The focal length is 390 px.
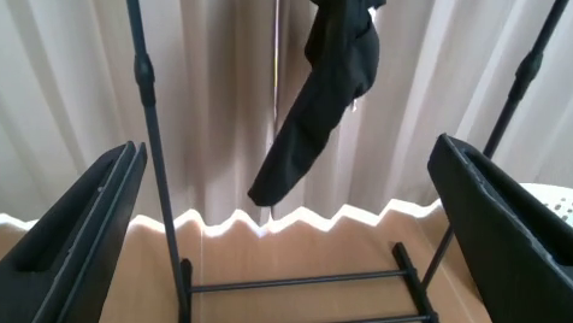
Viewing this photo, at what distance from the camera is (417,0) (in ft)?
3.71

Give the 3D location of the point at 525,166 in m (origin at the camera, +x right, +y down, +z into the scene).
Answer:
(0.945, 0.023, 1.614)

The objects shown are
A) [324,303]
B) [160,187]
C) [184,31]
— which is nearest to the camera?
[160,187]

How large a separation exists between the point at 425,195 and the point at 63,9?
141.2 cm

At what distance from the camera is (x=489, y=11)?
3.868 ft

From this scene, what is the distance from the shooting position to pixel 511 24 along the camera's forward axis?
120.8 cm

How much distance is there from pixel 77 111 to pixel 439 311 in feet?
4.28

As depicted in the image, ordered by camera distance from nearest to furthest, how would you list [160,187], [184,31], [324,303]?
[160,187] → [184,31] → [324,303]

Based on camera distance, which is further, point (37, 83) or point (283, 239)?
point (283, 239)

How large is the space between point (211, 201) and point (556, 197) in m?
1.17

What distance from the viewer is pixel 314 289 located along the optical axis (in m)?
1.34

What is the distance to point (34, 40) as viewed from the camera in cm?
97.5

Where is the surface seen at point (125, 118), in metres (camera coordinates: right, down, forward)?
(-0.498, -0.132, 1.178)

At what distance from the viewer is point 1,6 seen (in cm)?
91.1

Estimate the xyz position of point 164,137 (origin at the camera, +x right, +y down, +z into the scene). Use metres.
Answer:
(-0.396, -0.076, 1.242)

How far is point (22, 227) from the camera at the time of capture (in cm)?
141.3

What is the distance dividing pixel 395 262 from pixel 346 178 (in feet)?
1.16

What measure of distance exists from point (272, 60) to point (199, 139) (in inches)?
13.68

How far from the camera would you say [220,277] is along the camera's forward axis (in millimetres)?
1342

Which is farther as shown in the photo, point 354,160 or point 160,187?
point 354,160

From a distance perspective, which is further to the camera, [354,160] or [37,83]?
[354,160]

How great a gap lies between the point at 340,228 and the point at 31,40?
1215mm

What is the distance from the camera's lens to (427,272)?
1.25m
